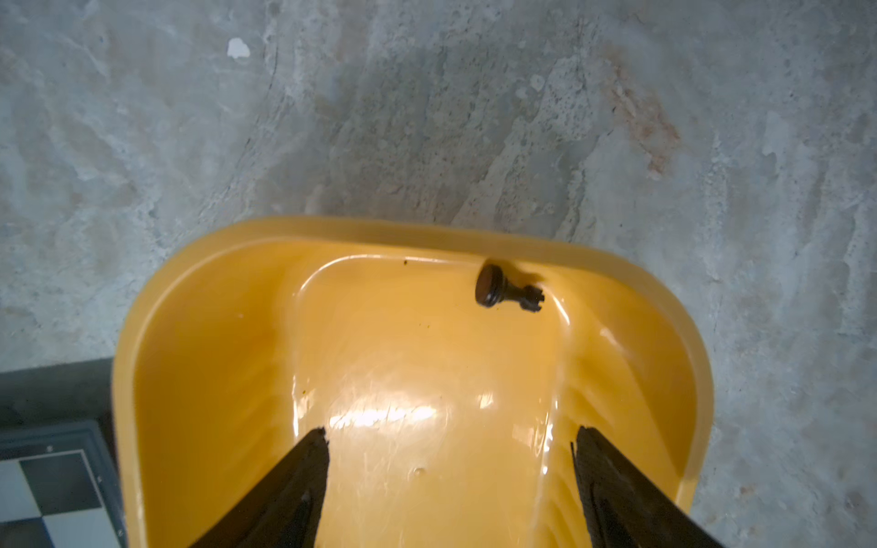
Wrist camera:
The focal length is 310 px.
Query: Tell me whether the black rook is left or right of the end effector.
Result: Right.
Query: Determine, in the wrist camera frame, whether the TCP must shift up or down to point straight at the black rook.
Result: Up.
Query: How far forward along the tool axis does the black rook sit relative to the gripper's fingertips, in centimetres?
Result: 5.5 centimetres.
